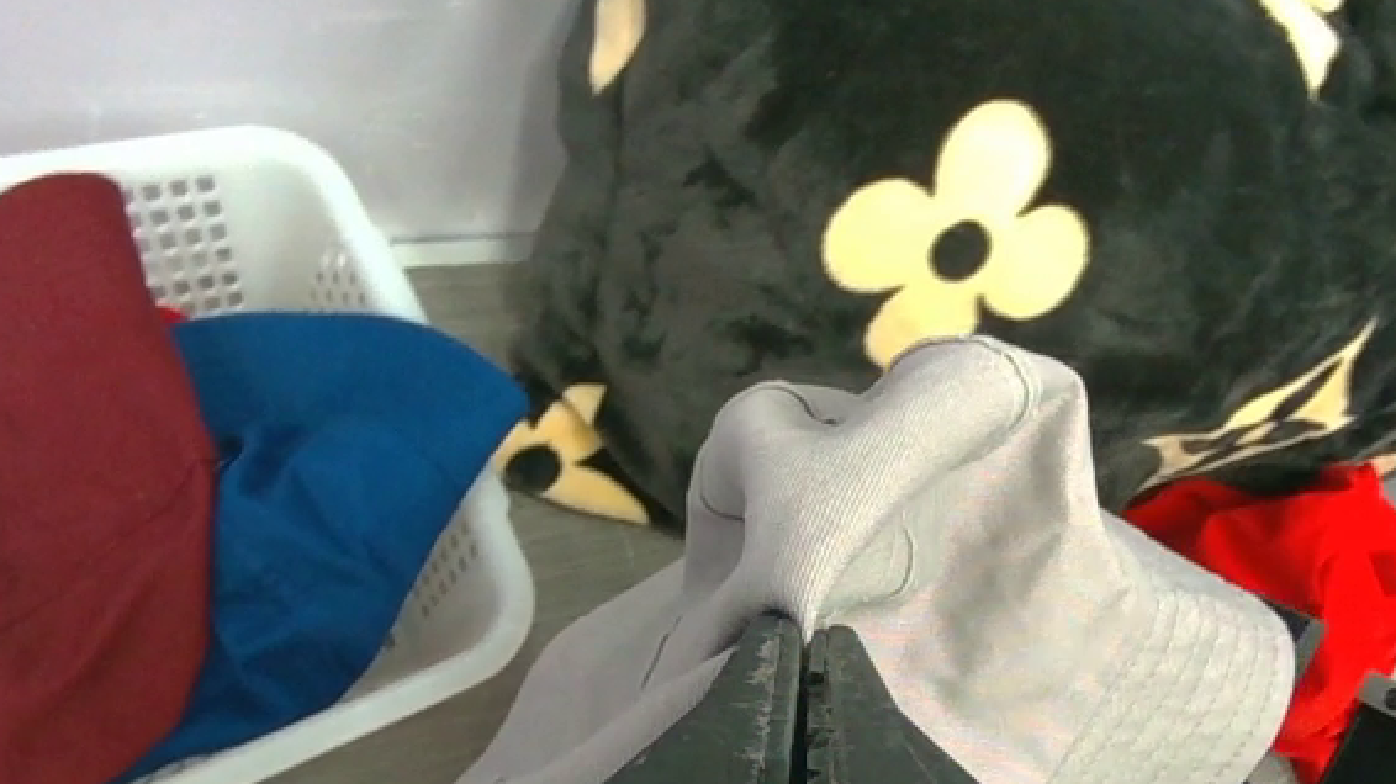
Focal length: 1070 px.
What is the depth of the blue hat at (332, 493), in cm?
43.9
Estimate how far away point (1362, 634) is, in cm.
55.5
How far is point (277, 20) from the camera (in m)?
0.44
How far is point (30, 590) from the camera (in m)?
0.35
